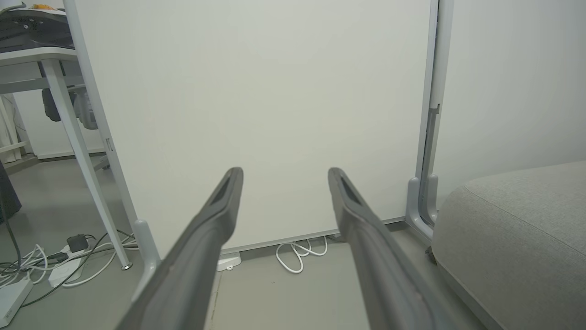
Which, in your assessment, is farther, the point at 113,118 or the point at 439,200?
the point at 439,200

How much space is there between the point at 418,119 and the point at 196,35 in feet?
2.371

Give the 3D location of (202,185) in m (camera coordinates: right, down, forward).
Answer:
(-0.285, 0.085, 0.695)

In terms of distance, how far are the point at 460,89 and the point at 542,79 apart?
1.198 feet

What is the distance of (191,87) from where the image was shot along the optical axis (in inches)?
23.84

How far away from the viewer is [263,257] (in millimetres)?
833

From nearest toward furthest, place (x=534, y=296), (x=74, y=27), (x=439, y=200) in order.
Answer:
1. (x=534, y=296)
2. (x=74, y=27)
3. (x=439, y=200)

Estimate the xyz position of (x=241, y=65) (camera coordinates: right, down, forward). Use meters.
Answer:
(-0.143, -0.256, 0.609)

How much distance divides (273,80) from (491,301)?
0.727 meters

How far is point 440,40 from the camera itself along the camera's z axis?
0.680 metres

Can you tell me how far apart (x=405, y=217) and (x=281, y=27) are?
0.799 m

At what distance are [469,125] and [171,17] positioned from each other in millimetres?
999

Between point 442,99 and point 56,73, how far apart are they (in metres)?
1.259

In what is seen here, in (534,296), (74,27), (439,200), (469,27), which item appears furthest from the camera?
(439,200)

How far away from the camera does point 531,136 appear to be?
0.851 metres

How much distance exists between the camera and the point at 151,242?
2.366 feet

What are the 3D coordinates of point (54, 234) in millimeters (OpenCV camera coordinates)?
(-1262, 402, 1106)

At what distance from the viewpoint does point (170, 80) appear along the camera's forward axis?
1.942 feet

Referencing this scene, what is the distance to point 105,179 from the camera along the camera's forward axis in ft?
5.742

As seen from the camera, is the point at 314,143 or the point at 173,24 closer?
the point at 173,24

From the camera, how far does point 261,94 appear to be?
0.642 metres

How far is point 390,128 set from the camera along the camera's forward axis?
0.743 metres

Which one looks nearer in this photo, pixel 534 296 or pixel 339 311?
pixel 534 296
